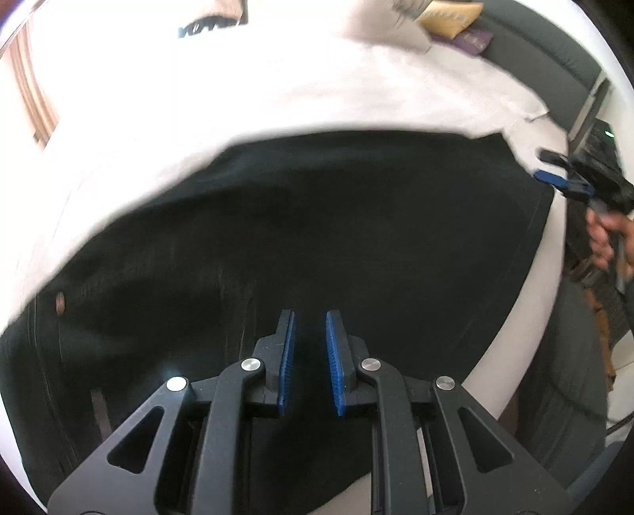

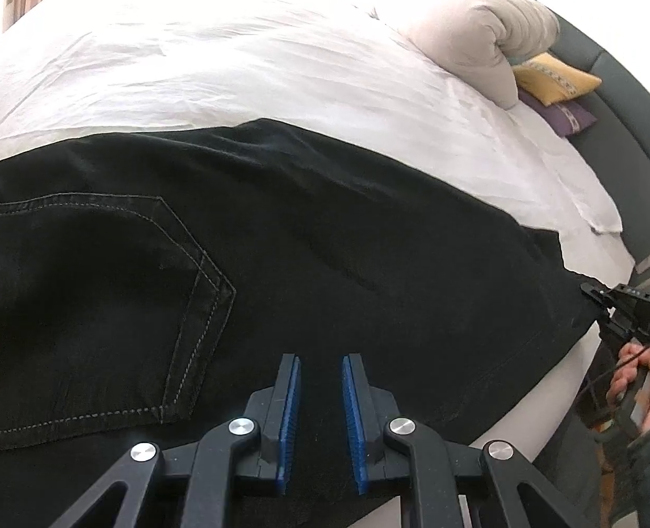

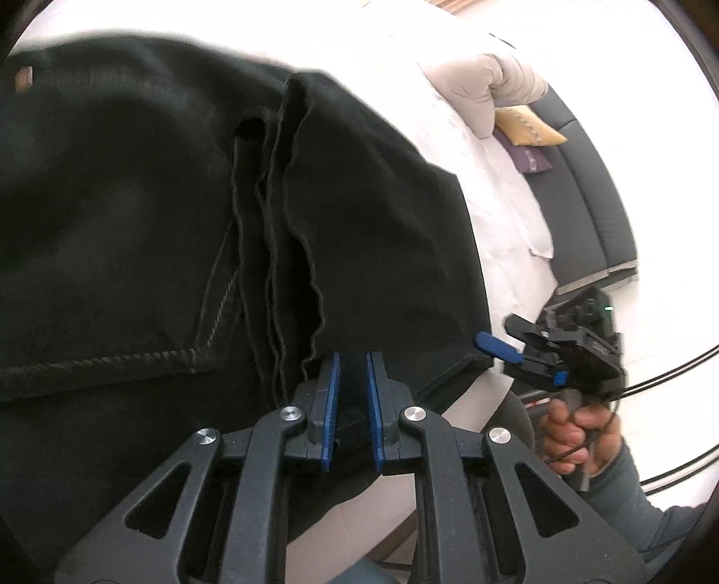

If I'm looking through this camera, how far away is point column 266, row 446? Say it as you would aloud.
sixty-three millimetres

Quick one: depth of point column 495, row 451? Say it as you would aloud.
sixty-two millimetres

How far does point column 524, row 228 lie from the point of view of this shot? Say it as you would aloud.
one thousand seventy-one millimetres

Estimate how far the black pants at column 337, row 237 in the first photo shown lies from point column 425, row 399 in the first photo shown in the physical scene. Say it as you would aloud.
one hundred fifty millimetres

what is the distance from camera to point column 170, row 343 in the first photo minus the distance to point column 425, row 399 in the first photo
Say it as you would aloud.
ninety millimetres

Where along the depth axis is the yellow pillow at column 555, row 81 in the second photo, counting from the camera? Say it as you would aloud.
one thousand one hundred fifty millimetres

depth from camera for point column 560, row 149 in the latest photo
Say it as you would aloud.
one thousand three hundred twenty-two millimetres

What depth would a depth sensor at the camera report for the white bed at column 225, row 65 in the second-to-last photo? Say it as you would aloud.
three hundred thirty-four millimetres

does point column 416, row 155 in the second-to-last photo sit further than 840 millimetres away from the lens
no

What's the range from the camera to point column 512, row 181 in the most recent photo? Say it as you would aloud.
one thousand one hundred thirty-seven millimetres

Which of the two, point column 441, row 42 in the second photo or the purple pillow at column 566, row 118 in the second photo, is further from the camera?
the purple pillow at column 566, row 118 in the second photo

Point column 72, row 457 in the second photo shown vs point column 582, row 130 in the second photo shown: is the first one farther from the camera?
no

